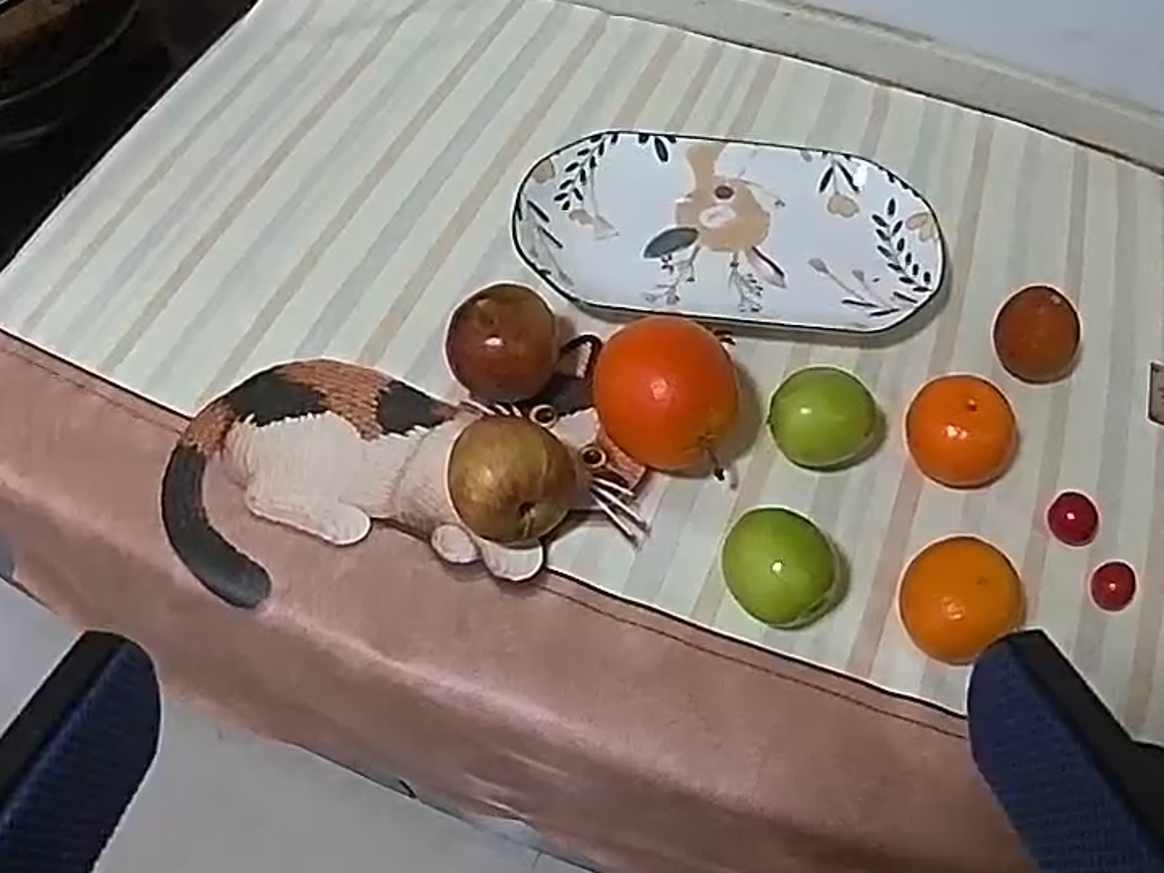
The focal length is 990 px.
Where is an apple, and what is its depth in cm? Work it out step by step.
Pixel: (825, 414)
Opposite edges: (776, 444), (867, 390)
Size in the image = √((867 - 776)² + (444 - 390)²) = 106 px
Actual size ≈ 5.7 cm
Distance = focal length · actual size / size in the image = 990 · 5.7 / 106 = 53.2 cm
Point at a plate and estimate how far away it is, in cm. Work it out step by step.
Pixel: (734, 233)
Opposite edges: (513, 208), (944, 252)
Size in the image = √((944 - 513)² + (252 - 208)²) = 433 px
Actual size ≈ 27.8 cm
Distance = focal length · actual size / size in the image = 990 · 27.8 / 433 = 63.6 cm
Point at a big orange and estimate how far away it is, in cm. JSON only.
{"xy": [959, 590], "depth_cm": 44.3}
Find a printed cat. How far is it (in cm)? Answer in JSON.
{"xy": [330, 451], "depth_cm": 55.2}
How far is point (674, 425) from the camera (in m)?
0.498
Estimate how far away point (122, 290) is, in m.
0.631
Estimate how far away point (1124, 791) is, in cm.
7.9
